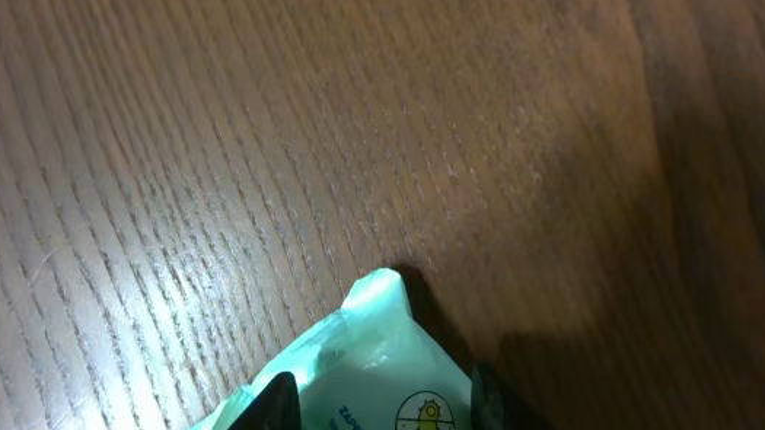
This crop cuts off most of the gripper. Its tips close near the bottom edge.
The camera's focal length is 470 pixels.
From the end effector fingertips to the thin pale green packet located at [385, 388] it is 5 mm.
